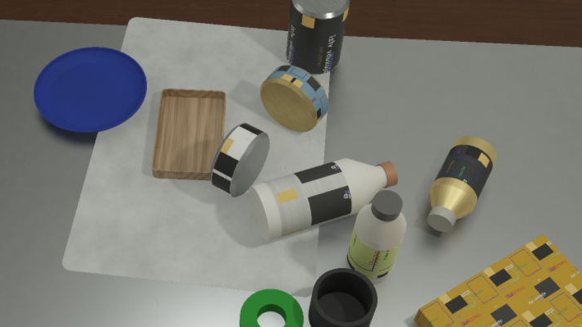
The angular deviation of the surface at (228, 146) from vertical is 69°.
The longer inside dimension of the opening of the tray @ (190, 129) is 0.130 metres.
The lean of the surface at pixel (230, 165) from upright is 44°.
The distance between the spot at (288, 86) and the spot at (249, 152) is 0.109 metres.
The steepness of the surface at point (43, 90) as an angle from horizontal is 28°.
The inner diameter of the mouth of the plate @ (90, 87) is 0.143 metres.
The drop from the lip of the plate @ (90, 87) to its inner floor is 0.012 metres.
